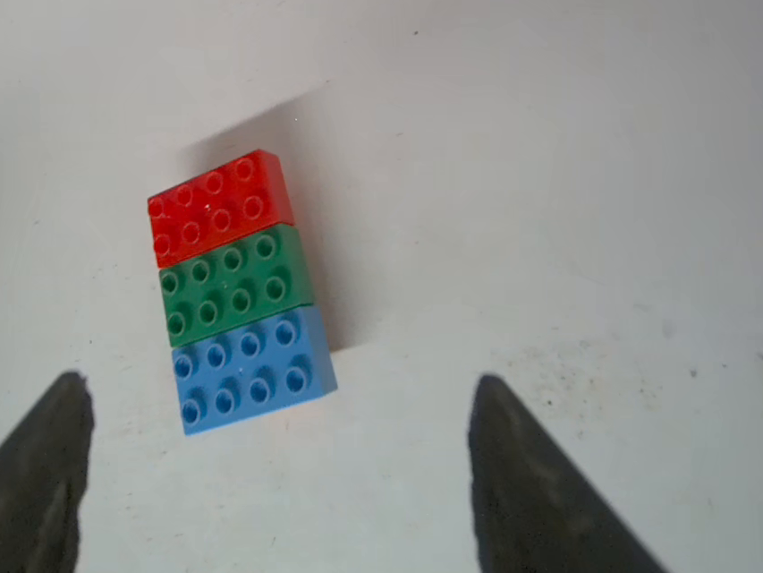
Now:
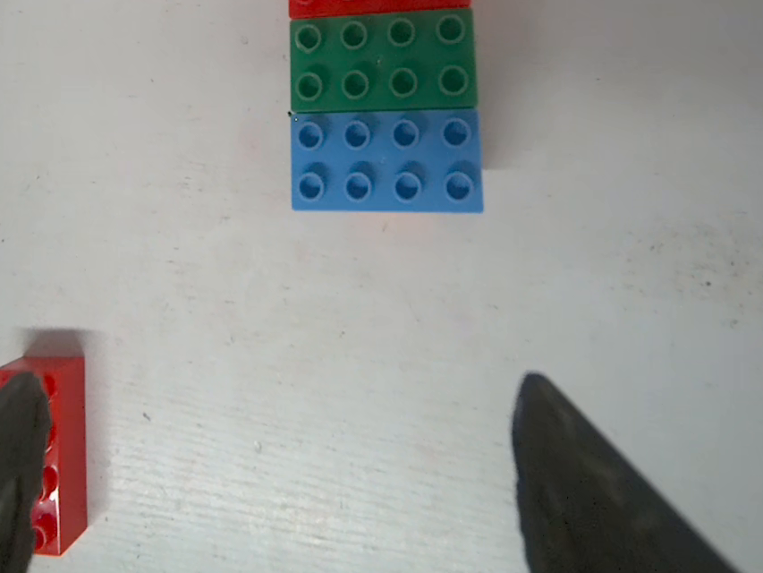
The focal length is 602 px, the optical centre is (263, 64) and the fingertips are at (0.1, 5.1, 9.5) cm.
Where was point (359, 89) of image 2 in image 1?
[211, 315]
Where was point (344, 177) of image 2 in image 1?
[214, 396]
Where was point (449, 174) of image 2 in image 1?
[287, 370]
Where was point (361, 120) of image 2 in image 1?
[218, 342]
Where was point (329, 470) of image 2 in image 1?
out of view
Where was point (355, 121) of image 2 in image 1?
[213, 344]
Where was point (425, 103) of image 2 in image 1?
[260, 314]
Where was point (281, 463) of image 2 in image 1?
out of view
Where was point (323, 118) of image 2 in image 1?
[191, 348]
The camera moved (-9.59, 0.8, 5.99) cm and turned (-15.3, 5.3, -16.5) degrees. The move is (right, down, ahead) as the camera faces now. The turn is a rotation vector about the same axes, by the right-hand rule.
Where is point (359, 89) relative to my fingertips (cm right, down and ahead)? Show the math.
Match in image 1: (211, 315)
Lens distortion: small
Corrected for the turn = (211, 315) rotated by (15.3, -5.3, 16.5) degrees = (116, 115)
Parallax in x = 116 − 359 = -243 px
Pixels from centre = 116 − 263 = -147 px
Depth = (focal length × move right − pixels from centre × move ahead) ÷ parallax = (602 × (-9.59) − (-147) × 5.99) ÷ (-243) = (-5773.18 − (-880.53)) ÷ (-243) = -4892.65 ÷ (-243) = 20.1 cm
Right of the camera = (x − centre x) × depth ÷ focal length = (359 − 263) × 20.1 ÷ 602 = 3.2 cm
Down from the camera = (y − centre y) × depth ÷ focal length = (89 − 64) × 20.1 ÷ 602 = 0.8 cm
From the fingertips = (right, down, depth) − fingertips = (3.2, 0.8, 20.1) − (0.1, 5.1, 9.5) = (3.1, -4.3, 10.6) cm
Is that point where the fingertips would close? no
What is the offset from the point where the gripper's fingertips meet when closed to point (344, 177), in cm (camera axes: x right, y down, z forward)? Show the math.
Match in image 1: (214, 396)
Lens distortion: small
Corrected for the turn = (214, 396) rotated by (15.3, -5.3, 16.5) degrees = (102, 183)
Parallax in x = 102 − 344 = -242 px
Pixels from centre = 102 − 263 = -161 px
Depth = (focal length × move right − pixels from centre × move ahead) ÷ parallax = (602 × (-9.59) − (-161) × 5.99) ÷ (-242) = (-5773.18 − (-964.39)) ÷ (-242) = -4808.79 ÷ (-242) = 19.9 cm
Right of the camera ≈ 2.7 cm
Down from the camera ≈ 3.5 cm
From the fingertips = (right, down, depth) − fingertips = (2.7, 3.5, 19.9) − (0.1, 5.1, 9.5) = (2.6, -1.6, 10.4) cm
Is that point where the fingertips would close? no
